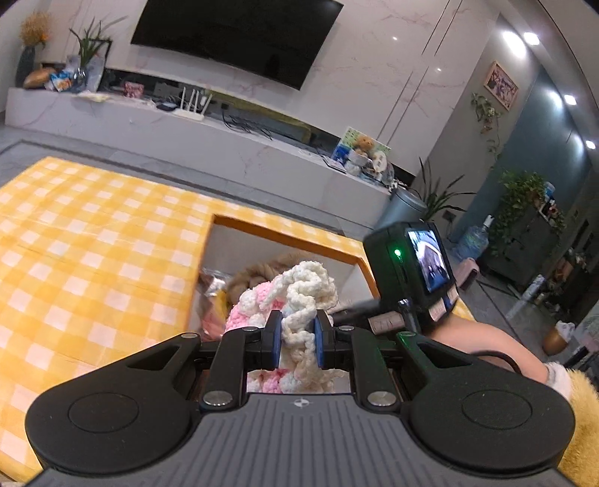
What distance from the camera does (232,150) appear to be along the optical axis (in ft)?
5.250

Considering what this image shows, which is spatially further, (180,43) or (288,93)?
(288,93)

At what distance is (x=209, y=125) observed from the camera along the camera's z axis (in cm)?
149.1

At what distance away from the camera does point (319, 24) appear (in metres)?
1.312

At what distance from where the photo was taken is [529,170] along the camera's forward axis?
218.1cm

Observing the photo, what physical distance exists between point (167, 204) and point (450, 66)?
89.20 inches

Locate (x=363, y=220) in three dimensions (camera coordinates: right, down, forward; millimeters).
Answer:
(463, -222, 2021)

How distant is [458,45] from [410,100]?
0.709 m

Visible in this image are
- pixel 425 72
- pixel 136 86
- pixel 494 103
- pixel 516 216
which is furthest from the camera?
pixel 516 216

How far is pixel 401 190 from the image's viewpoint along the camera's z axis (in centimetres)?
182.8

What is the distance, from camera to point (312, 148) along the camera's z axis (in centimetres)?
191.2

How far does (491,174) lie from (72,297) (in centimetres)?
300.6

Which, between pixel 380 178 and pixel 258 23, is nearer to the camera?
pixel 258 23

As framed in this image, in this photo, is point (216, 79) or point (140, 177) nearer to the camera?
point (140, 177)

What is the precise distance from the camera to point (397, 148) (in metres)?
1.987

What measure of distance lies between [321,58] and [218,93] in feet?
2.389

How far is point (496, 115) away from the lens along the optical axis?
1868 mm

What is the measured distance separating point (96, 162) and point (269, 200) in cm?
111.9

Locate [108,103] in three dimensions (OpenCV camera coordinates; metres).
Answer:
(-1.195, -0.912, 1.253)

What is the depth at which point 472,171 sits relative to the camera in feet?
7.165

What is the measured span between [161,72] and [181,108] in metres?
0.334

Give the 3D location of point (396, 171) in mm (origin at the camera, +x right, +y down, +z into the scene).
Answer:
(770, -642, 2105)

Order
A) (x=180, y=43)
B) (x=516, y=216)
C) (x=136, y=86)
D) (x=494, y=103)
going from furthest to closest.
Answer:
(x=516, y=216)
(x=494, y=103)
(x=136, y=86)
(x=180, y=43)
